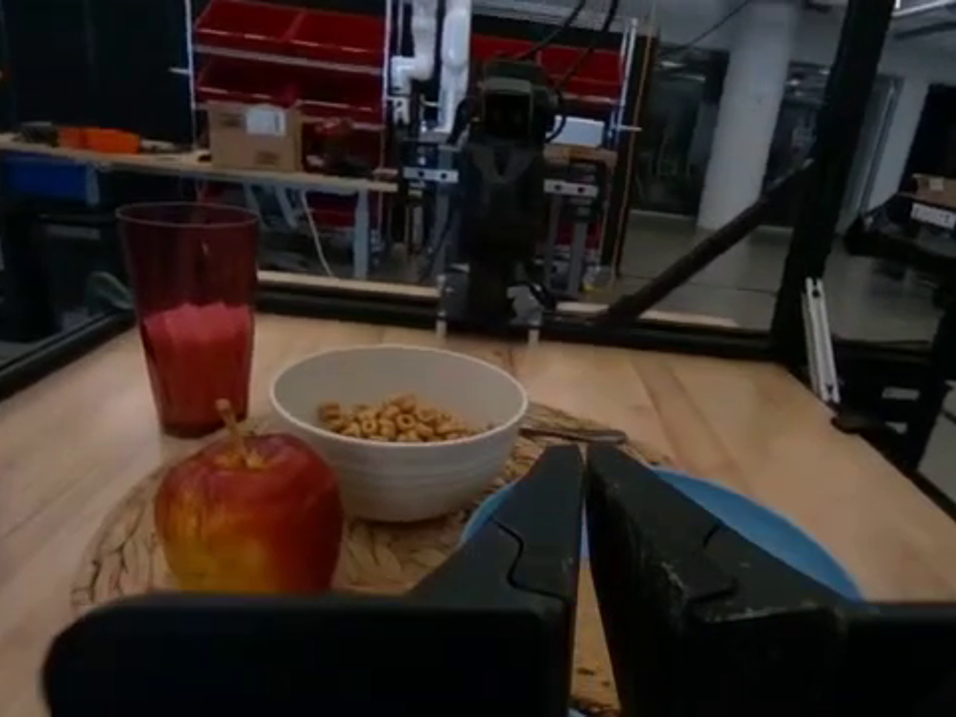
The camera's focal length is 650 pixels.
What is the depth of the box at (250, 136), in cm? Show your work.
Physical size ≈ 34.2 cm
Edges: (210, 136), (299, 136)
Size in the image = 299 − 210 = 89 px
Depth = focal length × physical size ÷ size in the image = 650 × 34.2 ÷ 89 = 249.8 cm
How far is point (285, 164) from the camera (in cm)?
257.7
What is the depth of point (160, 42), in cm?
383.9
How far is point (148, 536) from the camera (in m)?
0.35
